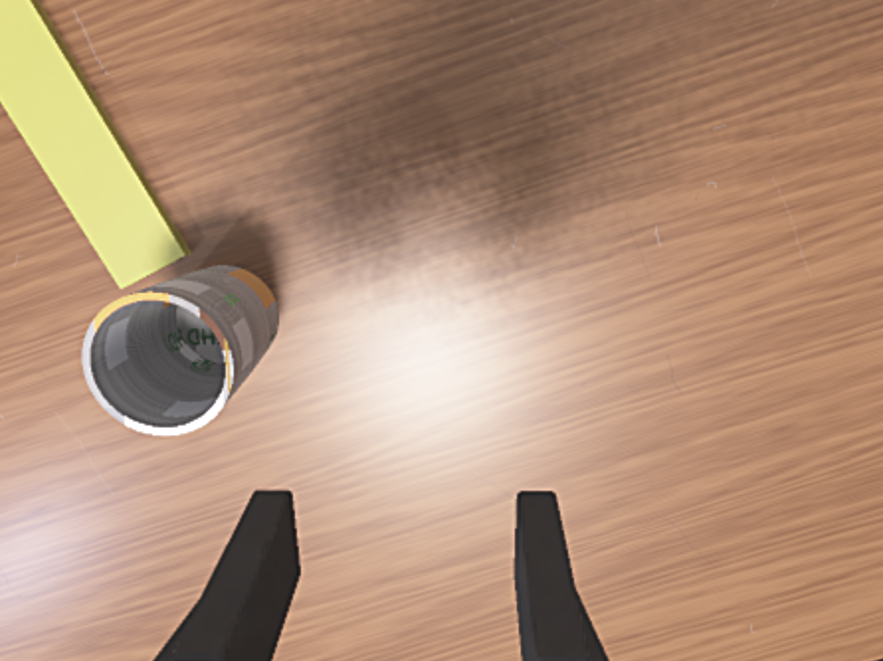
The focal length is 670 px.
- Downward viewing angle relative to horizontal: 75°
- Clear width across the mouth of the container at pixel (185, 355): 1.3 inches
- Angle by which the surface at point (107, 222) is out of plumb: 90°
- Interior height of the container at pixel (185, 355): 1.9 inches
